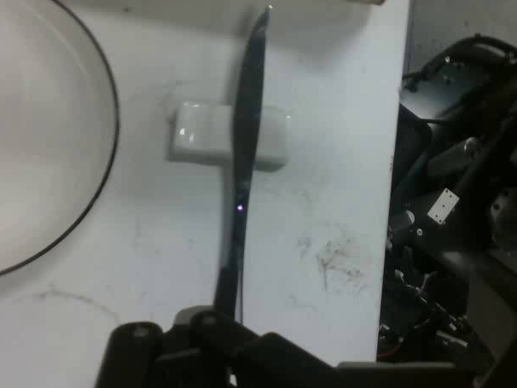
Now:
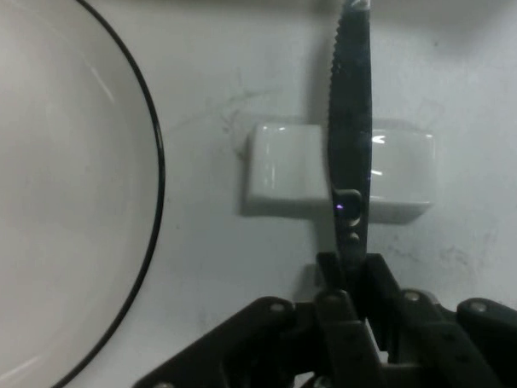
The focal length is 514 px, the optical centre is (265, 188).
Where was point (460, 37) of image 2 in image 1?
[316, 57]
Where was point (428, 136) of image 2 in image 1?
[288, 116]
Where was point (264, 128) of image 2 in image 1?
[185, 104]
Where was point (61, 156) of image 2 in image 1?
[49, 113]
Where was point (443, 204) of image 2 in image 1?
[297, 161]
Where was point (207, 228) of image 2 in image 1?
[145, 166]
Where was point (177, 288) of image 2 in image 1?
[123, 203]
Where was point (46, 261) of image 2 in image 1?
[36, 180]
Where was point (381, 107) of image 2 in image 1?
[263, 97]
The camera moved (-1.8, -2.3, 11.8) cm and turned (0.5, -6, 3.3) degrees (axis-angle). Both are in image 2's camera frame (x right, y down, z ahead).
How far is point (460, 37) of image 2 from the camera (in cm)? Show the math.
Match in image 1: (316, 57)
Lens distortion: small
Without the rotation = (316, 57) rotated by (-0.5, 6, -3.3) degrees = (363, 55)
Disparity in x = 363 − 460 = -97 px
Pixels from centre = 363 − 265 = 98 px
Depth = (focal length × move right − pixels from centre × move ahead) / disparity = (514 × (-1.8) − 98 × 11.8) / (-97) = (-925.2 − 1156.4) / (-97) = -2081.6 / (-97) = 21.5 cm
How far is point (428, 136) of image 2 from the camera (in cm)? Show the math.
Match in image 1: (288, 116)
Lens distortion: small
Without the rotation = (288, 116) rotated by (-0.5, 6, -3.3) degrees = (338, 117)
Disparity in x = 338 − 428 = -90 px
Pixels from centre = 338 − 265 = 73 px
Depth = (focal length × move right − pixels from centre × move ahead) / disparity = (514 × (-1.8) − 73 × 11.8) / (-90) = (-925.2 − 861.4) / (-90) = -1786.6 / (-90) = 19.9 cm
